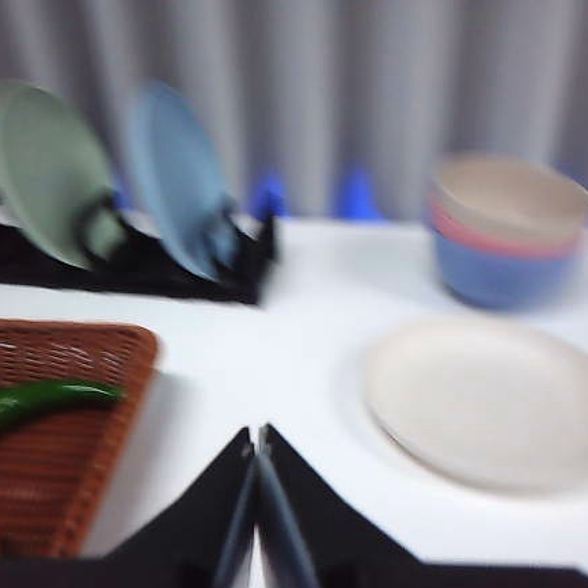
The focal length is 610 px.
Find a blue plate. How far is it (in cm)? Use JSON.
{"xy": [175, 166], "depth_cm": 65.3}
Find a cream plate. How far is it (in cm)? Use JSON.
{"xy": [501, 406], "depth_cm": 49.2}
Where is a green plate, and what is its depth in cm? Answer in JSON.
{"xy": [46, 156], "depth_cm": 66.5}
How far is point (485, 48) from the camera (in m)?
0.68
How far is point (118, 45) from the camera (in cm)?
75.0
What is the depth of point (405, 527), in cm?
39.8
